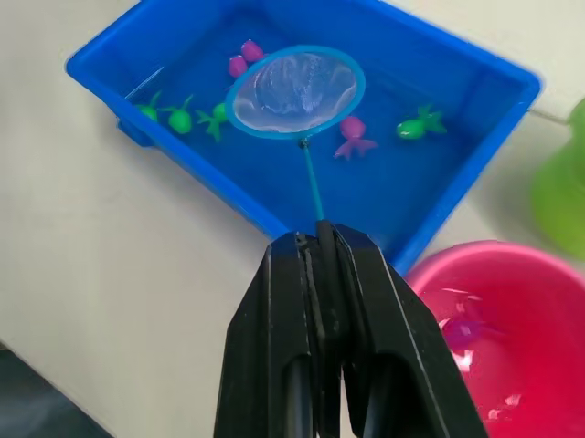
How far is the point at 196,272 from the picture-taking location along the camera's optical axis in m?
0.292

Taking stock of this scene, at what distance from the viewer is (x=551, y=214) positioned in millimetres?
251

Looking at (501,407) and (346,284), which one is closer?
(346,284)

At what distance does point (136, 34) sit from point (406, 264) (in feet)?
0.922

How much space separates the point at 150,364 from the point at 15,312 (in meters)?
0.128

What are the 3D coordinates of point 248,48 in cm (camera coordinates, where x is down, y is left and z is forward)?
(-15.7, 4.2, 33.5)

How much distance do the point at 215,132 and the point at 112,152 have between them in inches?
4.19

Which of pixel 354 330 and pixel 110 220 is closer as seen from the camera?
pixel 354 330

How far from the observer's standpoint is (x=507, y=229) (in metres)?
0.265

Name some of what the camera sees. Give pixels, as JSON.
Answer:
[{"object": "net", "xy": [294, 93]}]

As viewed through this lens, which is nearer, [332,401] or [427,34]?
[332,401]

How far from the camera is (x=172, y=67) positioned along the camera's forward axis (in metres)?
0.339

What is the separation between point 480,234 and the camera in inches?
10.48

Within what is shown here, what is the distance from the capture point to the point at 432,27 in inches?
9.93

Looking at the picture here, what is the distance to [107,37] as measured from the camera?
280 millimetres

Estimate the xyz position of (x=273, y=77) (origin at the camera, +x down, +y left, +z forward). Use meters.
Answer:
(-0.080, 0.011, 0.205)

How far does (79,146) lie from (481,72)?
0.357 metres

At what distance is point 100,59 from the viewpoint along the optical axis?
28.5 centimetres
